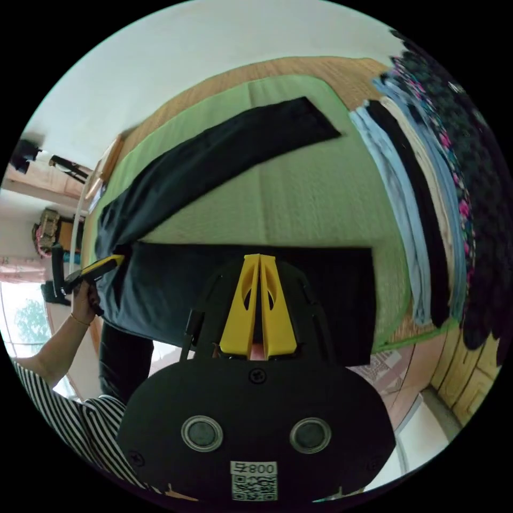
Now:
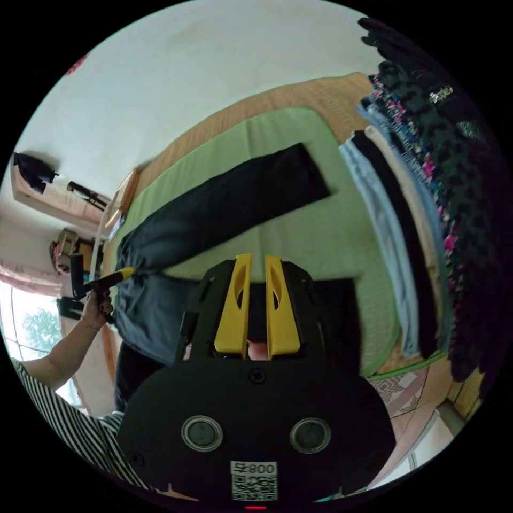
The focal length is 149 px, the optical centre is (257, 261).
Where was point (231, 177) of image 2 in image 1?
[230, 130]
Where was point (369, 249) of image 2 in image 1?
[382, 210]
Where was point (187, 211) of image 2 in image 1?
[176, 167]
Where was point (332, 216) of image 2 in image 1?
[344, 173]
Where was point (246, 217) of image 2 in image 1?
[247, 169]
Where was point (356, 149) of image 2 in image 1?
[368, 117]
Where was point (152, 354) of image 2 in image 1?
[136, 331]
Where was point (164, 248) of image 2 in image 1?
[149, 209]
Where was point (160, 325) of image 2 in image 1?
[143, 296]
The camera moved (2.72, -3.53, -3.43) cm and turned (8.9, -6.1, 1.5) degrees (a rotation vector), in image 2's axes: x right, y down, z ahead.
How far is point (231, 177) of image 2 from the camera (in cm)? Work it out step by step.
Match in image 1: (230, 130)
Lens distortion: too large to triangulate
Depth ≈ 32.9 cm
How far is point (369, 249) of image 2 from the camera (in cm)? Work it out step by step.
Match in image 1: (382, 210)
Lens distortion: too large to triangulate
Depth ≈ 19.0 cm
